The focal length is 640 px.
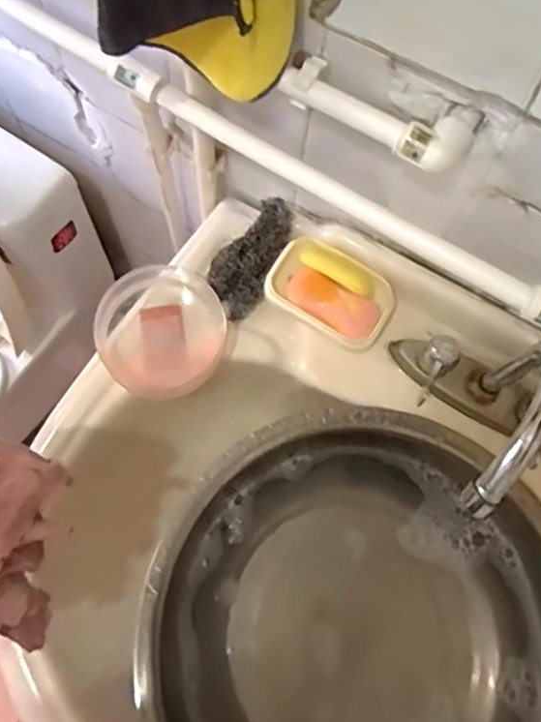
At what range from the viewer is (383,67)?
436mm

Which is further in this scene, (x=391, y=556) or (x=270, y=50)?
(x=391, y=556)

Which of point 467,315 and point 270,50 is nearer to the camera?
point 270,50

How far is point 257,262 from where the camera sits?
639mm

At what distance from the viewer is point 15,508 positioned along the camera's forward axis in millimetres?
423

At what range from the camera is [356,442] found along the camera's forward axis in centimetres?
67.9

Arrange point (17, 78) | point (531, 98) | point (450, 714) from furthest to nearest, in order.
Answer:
point (17, 78), point (450, 714), point (531, 98)

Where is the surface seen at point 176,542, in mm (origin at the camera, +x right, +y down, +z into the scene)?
(-82, 152, 584)

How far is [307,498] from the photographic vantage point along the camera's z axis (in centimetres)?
67.5

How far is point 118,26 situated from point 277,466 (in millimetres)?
438

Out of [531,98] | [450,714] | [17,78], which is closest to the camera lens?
[531,98]

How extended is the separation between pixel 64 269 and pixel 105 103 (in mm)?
304

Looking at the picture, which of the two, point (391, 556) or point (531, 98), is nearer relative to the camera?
point (531, 98)

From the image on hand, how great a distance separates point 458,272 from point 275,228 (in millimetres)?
184

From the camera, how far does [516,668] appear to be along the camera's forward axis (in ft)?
2.09

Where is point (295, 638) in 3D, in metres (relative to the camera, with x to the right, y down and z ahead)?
(0.022, 0.253, 0.654)

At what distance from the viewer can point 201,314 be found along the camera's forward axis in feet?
2.19

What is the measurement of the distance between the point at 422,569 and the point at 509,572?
0.08 m

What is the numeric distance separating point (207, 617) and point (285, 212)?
1.276ft

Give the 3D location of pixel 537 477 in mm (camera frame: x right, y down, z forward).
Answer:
(252, 106, 644)

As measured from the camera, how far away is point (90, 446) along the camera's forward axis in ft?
2.23

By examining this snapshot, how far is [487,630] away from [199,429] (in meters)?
0.33

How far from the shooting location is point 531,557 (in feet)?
2.27
